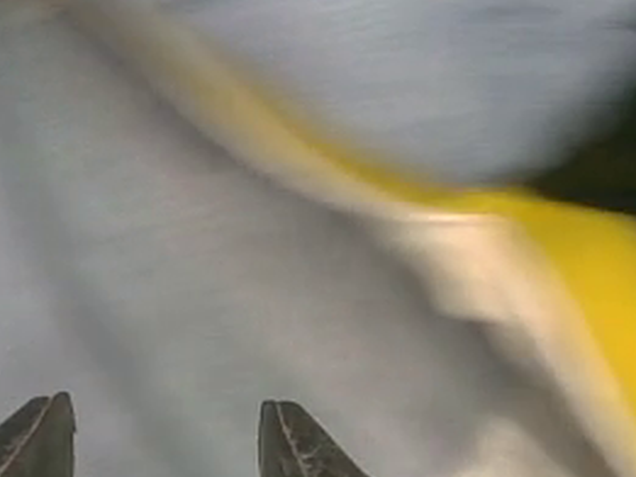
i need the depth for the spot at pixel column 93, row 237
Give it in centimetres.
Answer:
28.8
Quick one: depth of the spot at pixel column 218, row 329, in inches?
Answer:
11.9
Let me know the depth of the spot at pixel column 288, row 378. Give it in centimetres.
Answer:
31.2
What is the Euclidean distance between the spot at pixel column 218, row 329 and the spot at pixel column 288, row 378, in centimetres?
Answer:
3.0
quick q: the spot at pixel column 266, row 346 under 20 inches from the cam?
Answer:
Yep
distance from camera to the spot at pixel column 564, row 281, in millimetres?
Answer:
237
